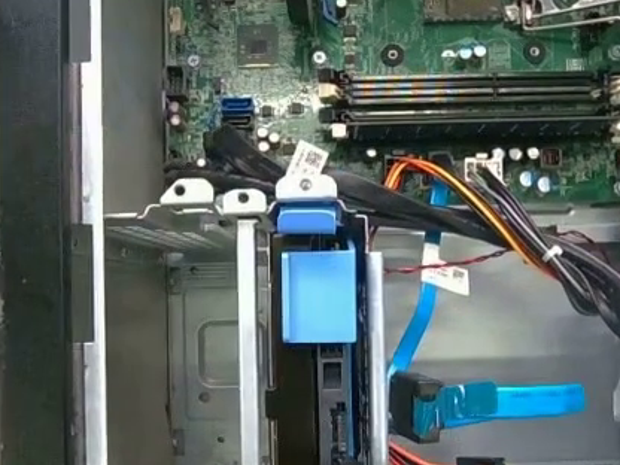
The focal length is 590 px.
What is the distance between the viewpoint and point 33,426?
151 millimetres

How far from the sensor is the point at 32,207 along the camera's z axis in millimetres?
156

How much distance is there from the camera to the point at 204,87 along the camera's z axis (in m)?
0.322

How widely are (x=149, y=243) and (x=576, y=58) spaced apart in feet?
0.790

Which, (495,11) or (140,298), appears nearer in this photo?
(140,298)

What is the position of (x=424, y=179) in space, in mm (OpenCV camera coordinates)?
(55, -25, 286)

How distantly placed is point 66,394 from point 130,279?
0.112m

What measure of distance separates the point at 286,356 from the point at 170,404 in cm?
17.0

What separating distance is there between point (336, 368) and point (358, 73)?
194 millimetres

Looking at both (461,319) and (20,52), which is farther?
(461,319)

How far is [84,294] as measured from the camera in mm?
160

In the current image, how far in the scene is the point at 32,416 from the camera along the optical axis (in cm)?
15.1

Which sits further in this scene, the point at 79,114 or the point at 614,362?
the point at 614,362

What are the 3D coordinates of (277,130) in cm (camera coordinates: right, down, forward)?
(-1.7, -5.4, 31.8)

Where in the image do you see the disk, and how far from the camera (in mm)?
(319, 295), 169 mm

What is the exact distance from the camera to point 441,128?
0.294 meters

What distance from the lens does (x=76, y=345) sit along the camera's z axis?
158mm

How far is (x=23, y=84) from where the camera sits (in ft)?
0.522
